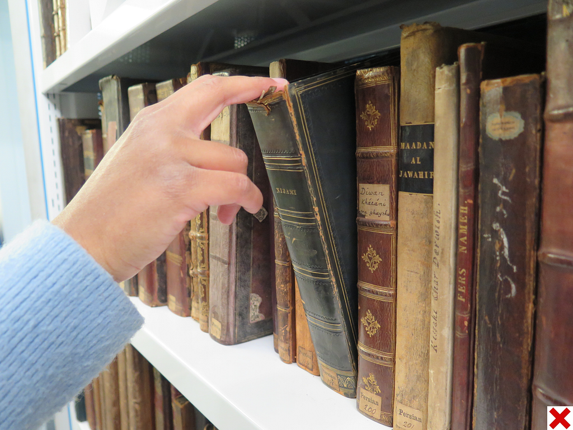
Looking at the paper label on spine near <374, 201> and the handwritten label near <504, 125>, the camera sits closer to the handwritten label.
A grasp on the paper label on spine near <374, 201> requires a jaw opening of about 2.2 centimetres.
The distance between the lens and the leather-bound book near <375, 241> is 37.9 centimetres.
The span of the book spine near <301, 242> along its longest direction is 21.7 centimetres.
